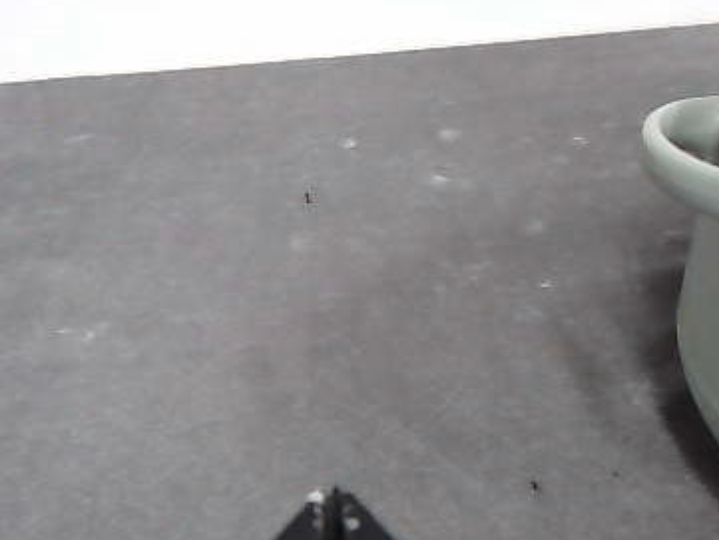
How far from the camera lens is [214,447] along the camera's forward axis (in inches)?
12.75

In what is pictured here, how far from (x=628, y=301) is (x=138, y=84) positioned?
453 mm

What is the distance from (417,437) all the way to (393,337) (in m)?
0.066

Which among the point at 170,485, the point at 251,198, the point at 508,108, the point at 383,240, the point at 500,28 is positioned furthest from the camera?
the point at 500,28

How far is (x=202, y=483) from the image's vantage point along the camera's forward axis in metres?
0.307

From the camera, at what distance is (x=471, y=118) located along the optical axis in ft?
1.990

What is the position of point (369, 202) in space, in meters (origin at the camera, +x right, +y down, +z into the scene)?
(0.005, -0.037, 0.502)

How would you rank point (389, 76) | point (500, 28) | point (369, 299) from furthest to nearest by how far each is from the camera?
point (500, 28), point (389, 76), point (369, 299)

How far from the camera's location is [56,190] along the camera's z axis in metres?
0.539

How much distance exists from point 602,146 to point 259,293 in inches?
9.79

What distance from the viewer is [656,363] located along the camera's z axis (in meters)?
0.356

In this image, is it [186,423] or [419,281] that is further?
[419,281]

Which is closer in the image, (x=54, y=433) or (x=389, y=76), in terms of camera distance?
(x=54, y=433)

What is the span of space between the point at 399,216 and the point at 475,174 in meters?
0.067

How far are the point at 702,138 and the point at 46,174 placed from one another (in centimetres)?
41.9

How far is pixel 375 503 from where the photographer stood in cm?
29.5

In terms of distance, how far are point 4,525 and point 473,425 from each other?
0.543 feet

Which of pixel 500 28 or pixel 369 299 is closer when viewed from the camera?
pixel 369 299

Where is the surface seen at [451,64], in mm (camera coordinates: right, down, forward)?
(70, -156, 709)

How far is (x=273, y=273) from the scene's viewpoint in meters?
0.435

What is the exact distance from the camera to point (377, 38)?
74.3 centimetres

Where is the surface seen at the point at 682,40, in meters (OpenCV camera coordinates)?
(0.248, -0.176, 0.725)

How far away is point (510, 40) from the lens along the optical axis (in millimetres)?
756
